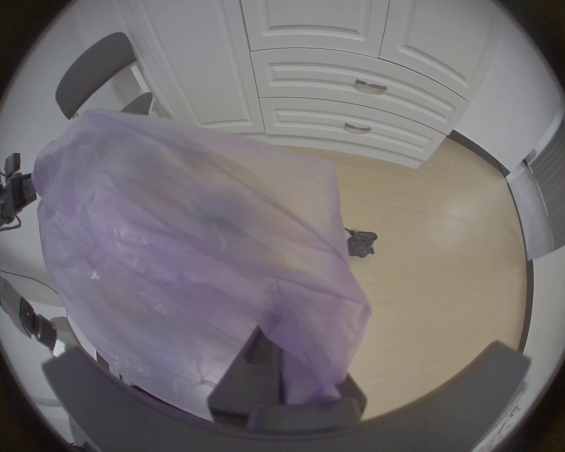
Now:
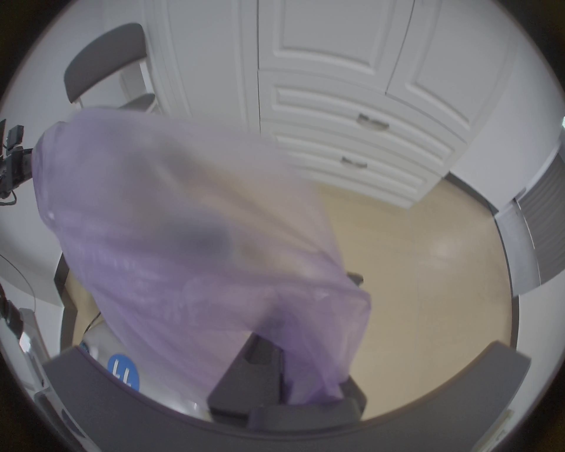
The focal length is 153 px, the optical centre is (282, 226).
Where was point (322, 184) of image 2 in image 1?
[328, 152]
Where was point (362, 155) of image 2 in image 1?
[364, 119]
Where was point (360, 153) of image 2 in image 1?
[362, 118]
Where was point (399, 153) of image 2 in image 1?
[400, 114]
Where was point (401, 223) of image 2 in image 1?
[411, 184]
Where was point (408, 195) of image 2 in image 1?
[414, 155]
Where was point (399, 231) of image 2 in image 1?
[409, 192]
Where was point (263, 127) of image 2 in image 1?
[263, 104]
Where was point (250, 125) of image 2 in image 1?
[250, 104]
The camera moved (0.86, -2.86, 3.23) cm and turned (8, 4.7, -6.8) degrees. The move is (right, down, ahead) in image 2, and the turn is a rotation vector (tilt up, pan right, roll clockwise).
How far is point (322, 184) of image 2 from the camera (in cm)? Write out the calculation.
In image 1: (328, 152)
Lens distortion: small
Corrected for the turn = (328, 152) rotated by (-8, -4.7, 6.8) degrees = (319, 183)
Disparity in x = 319 - 322 = -3 px, too small to triangulate
Depth: about 71.2 cm
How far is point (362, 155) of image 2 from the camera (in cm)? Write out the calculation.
In image 1: (364, 119)
Lens distortion: too large to triangulate
Depth: about 51.9 cm
